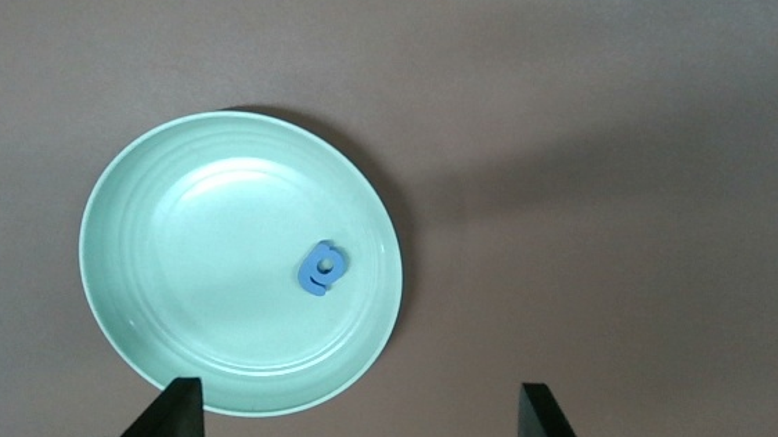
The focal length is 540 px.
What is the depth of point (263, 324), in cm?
36.0
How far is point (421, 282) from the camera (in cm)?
35.3
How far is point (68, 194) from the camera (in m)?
0.347
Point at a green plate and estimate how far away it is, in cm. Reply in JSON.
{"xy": [205, 217], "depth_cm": 34.3}
